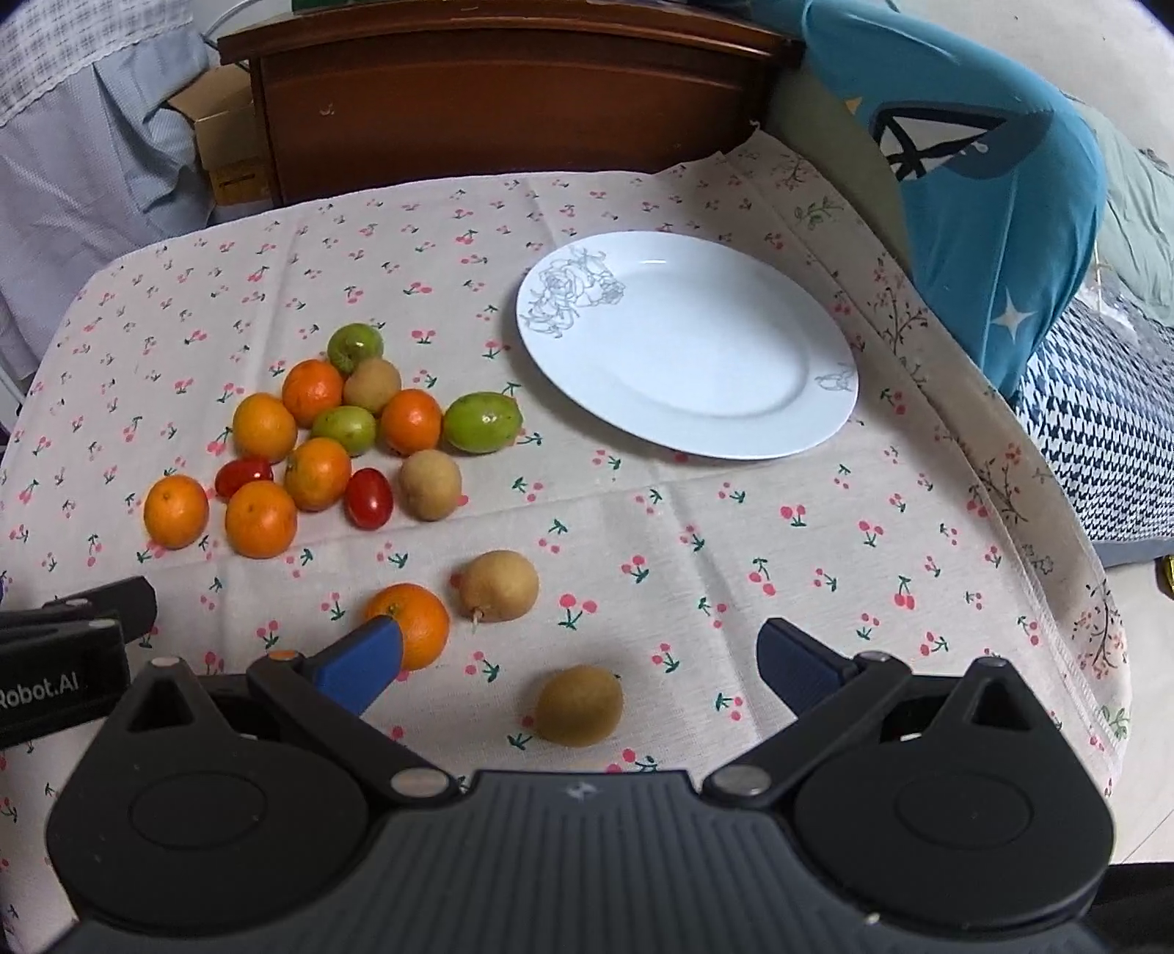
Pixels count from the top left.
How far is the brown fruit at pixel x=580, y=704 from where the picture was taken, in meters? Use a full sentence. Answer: The distance from the camera to the brown fruit at pixel x=580, y=704 is 0.173 meters.
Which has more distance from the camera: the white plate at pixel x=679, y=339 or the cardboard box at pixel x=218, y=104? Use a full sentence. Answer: Of the two, the cardboard box at pixel x=218, y=104 and the white plate at pixel x=679, y=339, the farther is the cardboard box.
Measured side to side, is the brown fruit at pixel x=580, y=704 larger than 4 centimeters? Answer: No.
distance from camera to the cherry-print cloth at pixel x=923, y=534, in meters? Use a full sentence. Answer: Along the camera's viewing axis, the cherry-print cloth at pixel x=923, y=534 is 0.251 meters out.
